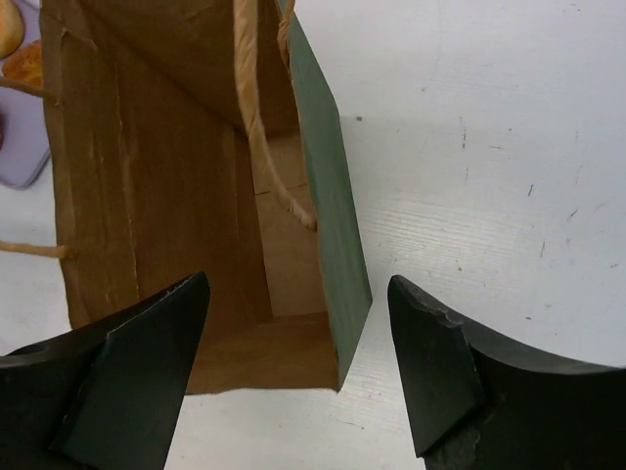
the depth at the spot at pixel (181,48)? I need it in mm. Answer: Approx. 233 mm.
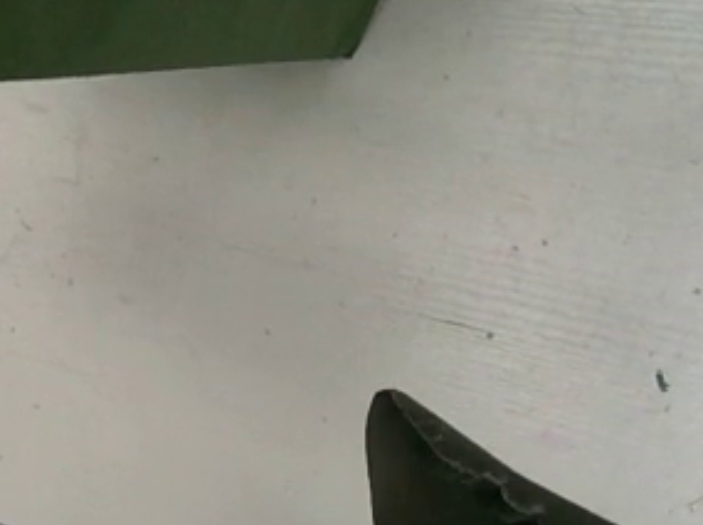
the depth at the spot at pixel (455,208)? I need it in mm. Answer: Approx. 378 mm.
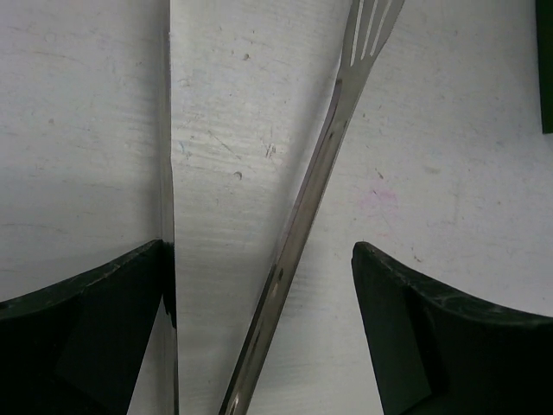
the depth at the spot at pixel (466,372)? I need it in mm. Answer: Approx. 63 mm.
